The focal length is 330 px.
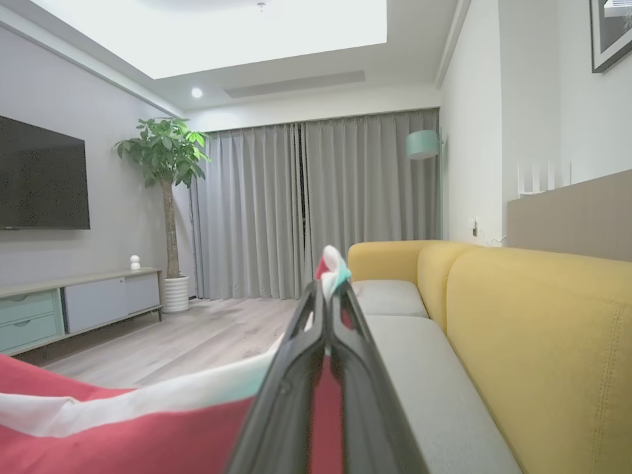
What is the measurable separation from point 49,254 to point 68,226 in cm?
23.9

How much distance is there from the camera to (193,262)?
4009 mm

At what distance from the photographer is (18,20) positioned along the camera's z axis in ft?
7.332

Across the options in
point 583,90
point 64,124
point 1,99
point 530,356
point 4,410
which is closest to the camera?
point 4,410

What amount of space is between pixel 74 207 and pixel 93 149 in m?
0.593

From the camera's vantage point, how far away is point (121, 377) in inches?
69.24

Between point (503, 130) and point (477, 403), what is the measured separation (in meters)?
1.384

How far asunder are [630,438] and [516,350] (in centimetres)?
26.6

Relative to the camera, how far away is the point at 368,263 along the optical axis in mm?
2794

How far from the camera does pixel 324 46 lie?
288.2 centimetres

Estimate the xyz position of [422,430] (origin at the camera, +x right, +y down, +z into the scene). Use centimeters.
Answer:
(20.8, 37.8, 59.7)

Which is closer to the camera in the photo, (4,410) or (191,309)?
(4,410)

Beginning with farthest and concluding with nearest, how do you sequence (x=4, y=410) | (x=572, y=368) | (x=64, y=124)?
(x=64, y=124) > (x=572, y=368) > (x=4, y=410)

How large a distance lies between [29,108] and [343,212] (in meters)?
2.763

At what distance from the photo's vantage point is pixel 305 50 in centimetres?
293.2

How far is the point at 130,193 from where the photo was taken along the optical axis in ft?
10.265

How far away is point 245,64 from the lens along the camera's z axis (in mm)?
3104

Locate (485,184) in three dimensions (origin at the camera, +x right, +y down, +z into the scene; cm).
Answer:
(98.7, -30.8, 188.3)

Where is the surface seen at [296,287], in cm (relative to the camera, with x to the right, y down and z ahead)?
(-22.6, 59.1, 375.4)

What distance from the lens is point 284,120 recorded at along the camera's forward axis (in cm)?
380.1

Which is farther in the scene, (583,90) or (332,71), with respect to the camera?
(332,71)

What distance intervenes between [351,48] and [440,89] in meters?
1.106

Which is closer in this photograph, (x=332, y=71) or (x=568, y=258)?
(x=568, y=258)
